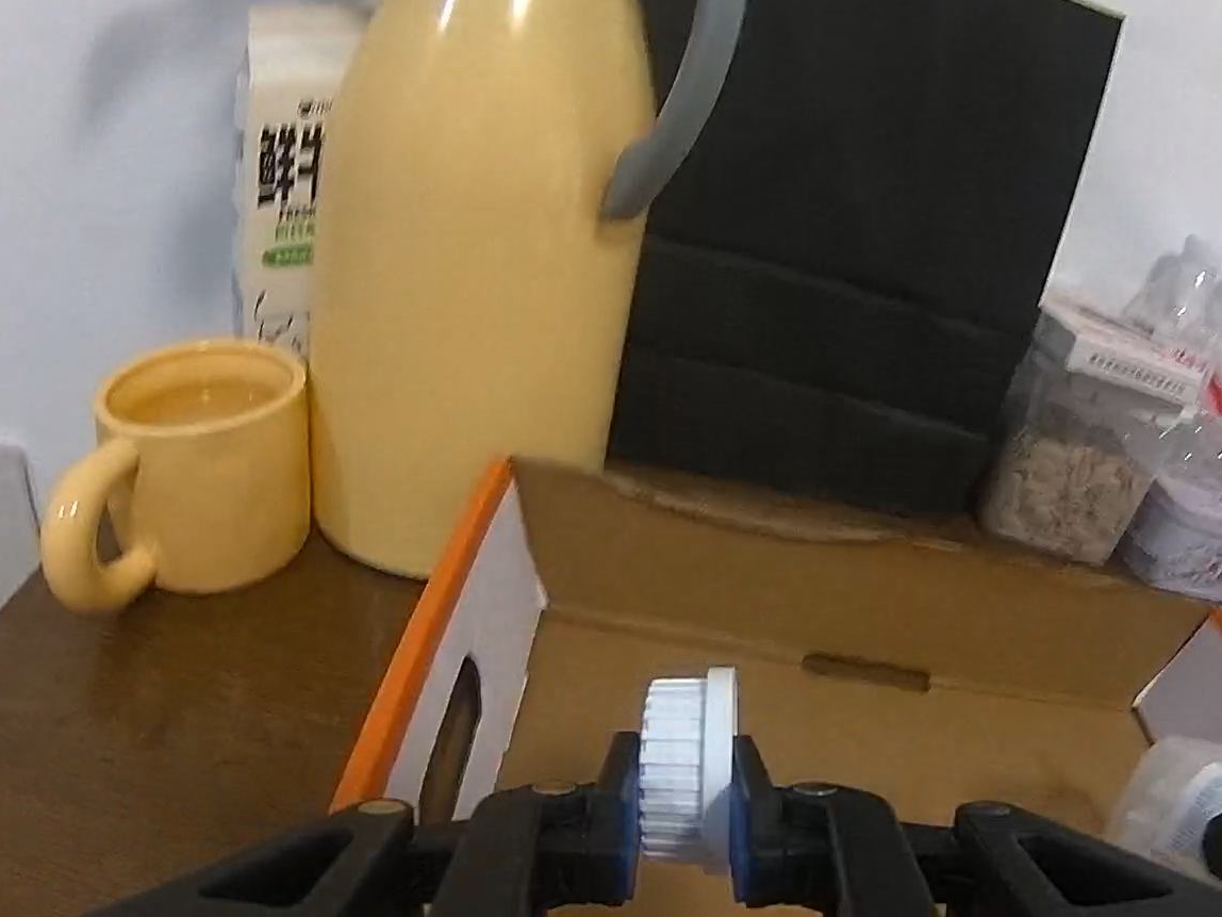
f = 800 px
* **camera proximity the white ridged lid located at x=688, y=713 vs the yellow mug:** white ridged lid
* **the tall yellow thermal jug distance from viewpoint (inches):** 9
